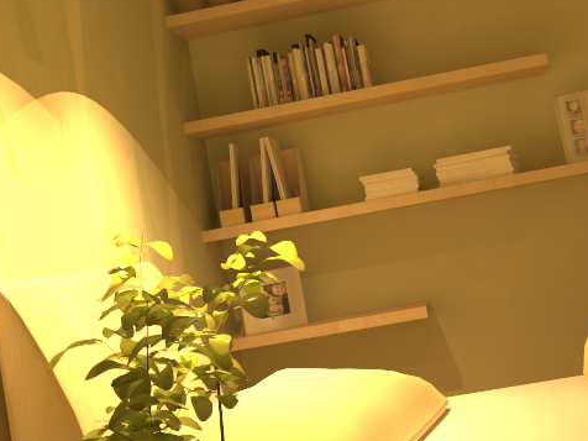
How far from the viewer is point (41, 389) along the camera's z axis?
2113mm

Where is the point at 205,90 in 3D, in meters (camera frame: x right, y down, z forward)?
(-0.35, -0.51, 4.30)

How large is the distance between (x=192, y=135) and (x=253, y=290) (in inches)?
82.0

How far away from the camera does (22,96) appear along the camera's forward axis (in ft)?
8.38

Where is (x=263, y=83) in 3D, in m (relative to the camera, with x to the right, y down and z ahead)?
(-0.11, -0.51, 4.04)

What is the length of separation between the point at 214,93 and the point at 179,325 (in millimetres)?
2898

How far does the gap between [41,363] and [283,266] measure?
7.16 feet

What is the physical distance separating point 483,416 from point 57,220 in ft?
3.66

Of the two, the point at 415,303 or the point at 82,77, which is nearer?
the point at 82,77

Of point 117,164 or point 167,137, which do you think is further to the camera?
point 167,137

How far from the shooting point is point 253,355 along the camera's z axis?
4.27 meters

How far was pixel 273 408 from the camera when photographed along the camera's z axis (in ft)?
7.60

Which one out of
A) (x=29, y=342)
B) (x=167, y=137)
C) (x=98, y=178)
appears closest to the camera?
(x=29, y=342)

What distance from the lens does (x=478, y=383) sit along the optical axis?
4132mm

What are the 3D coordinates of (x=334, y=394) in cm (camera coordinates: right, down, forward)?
(9, 37, 237)

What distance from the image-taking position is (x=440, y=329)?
4.15 m

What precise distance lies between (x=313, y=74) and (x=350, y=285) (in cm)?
83

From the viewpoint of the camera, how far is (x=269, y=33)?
14.0ft

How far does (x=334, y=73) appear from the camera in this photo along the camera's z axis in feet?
13.1

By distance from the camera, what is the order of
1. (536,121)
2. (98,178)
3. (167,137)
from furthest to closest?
(536,121) > (167,137) > (98,178)

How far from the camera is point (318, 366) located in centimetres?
423

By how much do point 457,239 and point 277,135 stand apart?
0.80m

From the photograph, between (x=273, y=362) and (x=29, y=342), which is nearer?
(x=29, y=342)
